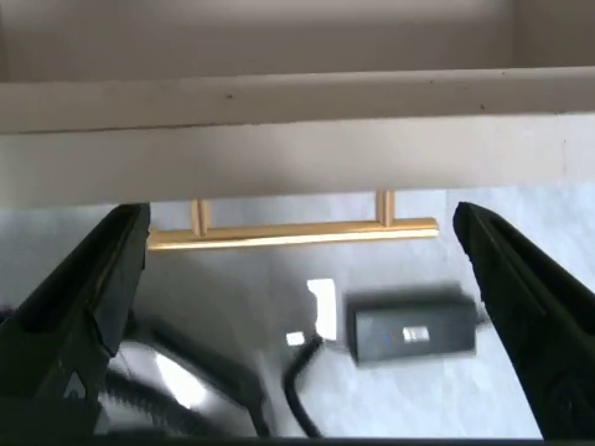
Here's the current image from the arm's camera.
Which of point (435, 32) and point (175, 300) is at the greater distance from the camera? point (175, 300)
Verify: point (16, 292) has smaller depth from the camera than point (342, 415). yes
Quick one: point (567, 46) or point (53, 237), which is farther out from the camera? point (53, 237)
